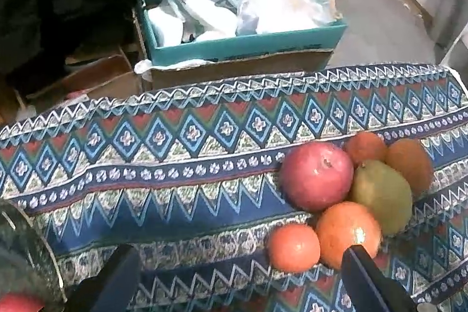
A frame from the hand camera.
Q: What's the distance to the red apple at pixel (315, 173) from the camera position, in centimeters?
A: 26.4cm
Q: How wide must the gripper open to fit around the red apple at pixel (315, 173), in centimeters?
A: 7.2cm
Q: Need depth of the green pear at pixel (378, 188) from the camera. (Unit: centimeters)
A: 26.8cm
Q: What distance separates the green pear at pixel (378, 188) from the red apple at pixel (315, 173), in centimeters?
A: 6.7cm
